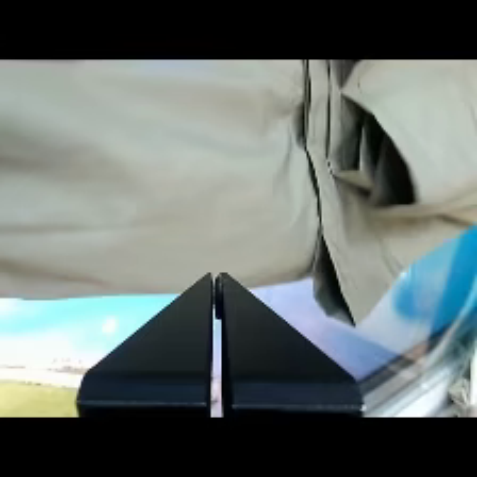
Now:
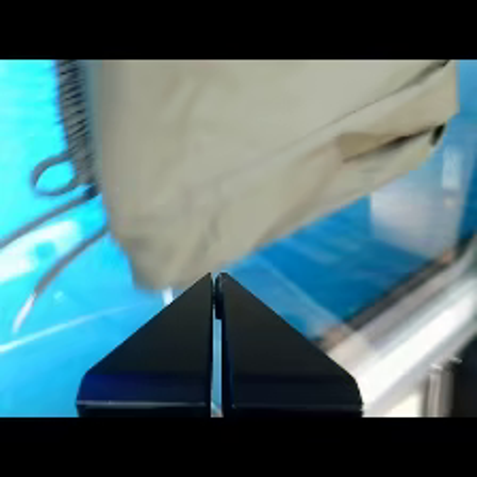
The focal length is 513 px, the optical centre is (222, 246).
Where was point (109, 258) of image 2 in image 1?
hidden
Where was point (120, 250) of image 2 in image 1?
hidden
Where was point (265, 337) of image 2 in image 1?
on the gripper
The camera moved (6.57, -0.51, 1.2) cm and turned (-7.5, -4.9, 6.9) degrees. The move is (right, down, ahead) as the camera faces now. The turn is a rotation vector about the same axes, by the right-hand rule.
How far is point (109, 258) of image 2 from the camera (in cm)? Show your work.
In image 1: hidden, so can't triangulate
Depth by eye: about 31.3 cm
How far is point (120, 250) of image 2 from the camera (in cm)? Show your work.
In image 1: hidden, so can't triangulate
Depth by eye: about 31.5 cm
